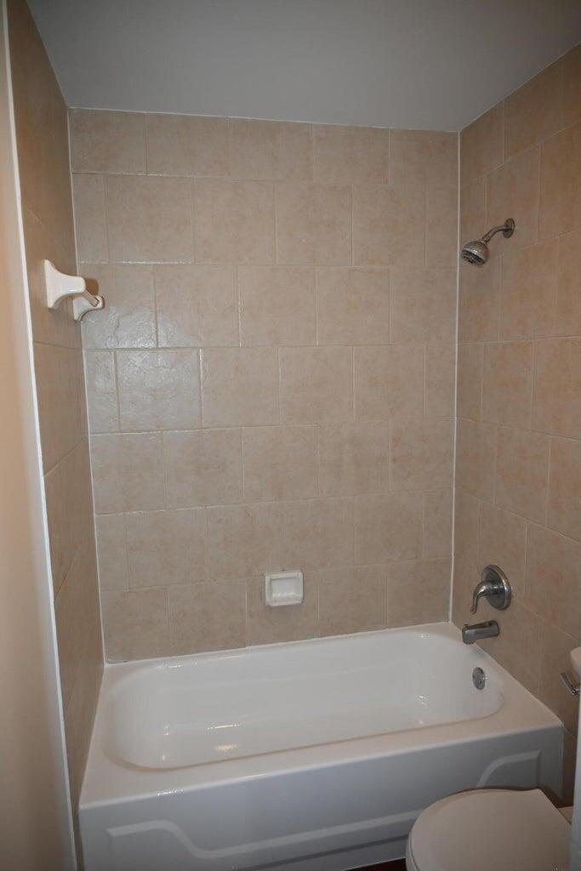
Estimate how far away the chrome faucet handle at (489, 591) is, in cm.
219.5
